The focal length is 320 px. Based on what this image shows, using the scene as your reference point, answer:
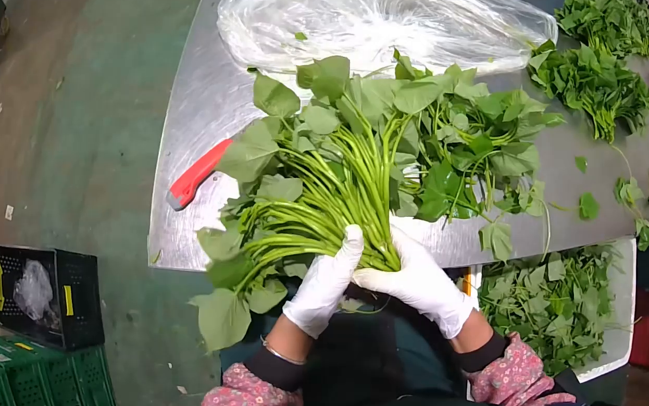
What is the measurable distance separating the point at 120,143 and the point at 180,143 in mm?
1050

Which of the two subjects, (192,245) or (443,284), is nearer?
(443,284)

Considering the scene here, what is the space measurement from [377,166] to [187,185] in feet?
0.982

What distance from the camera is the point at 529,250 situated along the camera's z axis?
1.568ft

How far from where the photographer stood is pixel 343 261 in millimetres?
323

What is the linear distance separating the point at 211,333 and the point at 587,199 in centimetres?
67.5

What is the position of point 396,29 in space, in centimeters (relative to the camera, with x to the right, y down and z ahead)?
(13.5, -33.6, 54.7)

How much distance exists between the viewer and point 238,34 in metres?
0.504

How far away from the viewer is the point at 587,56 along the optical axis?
474 millimetres

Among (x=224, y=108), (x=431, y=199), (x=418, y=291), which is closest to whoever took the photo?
(x=418, y=291)

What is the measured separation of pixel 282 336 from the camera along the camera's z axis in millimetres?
331

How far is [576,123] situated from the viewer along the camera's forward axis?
0.565 meters

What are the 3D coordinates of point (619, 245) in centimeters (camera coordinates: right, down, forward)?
(89.0, 17.1, 66.8)

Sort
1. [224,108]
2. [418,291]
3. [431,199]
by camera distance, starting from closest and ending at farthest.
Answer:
[418,291]
[431,199]
[224,108]

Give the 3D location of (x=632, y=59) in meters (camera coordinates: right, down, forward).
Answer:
(1.129, -0.496, 0.672)

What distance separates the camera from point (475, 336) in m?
0.314

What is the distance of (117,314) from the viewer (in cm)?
104.4

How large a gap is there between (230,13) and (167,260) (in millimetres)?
442

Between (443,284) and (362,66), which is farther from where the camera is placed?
(362,66)

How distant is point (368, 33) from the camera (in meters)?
0.534

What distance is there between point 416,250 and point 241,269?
7.37 inches

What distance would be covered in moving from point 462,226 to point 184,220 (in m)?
0.441
